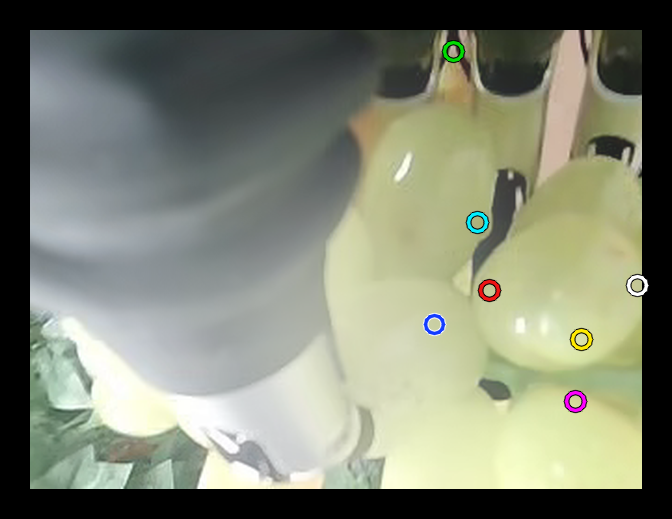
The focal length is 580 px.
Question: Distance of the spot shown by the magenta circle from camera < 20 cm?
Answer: Yep

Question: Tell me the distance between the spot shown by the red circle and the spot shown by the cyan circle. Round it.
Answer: 3 cm

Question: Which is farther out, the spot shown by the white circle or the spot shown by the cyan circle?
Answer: The spot shown by the cyan circle

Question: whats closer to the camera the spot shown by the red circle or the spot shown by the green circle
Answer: The spot shown by the red circle

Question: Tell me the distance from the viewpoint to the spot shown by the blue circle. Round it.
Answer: 10 cm

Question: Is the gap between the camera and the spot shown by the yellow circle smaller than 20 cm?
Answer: Yep

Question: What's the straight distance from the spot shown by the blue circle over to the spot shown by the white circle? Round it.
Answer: 3 cm

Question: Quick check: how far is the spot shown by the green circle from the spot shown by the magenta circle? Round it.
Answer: 15 cm

